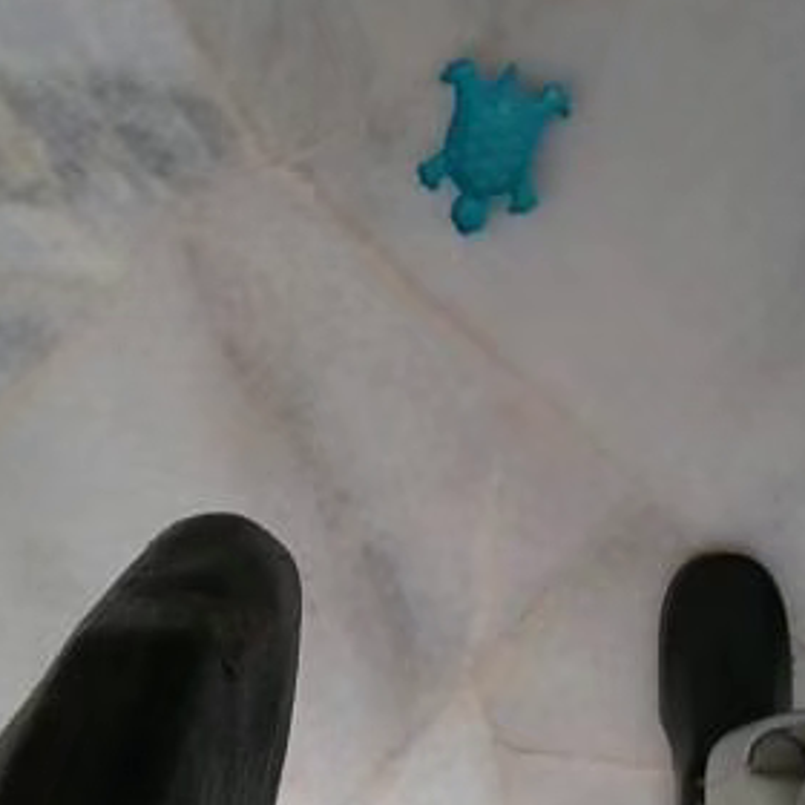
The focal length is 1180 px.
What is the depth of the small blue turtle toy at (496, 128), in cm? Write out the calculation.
Real span ≈ 9.3 cm
Edges: (471, 233), (512, 63)
Apparent span = √((512 - 471)² + (233 - 63)²) = 175 px
Distance = focal length · real span / apparent span = 1180 · 9.3 / 175 = 62.7 cm
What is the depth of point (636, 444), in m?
0.641
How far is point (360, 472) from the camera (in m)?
0.654
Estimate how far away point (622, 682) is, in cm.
64.5
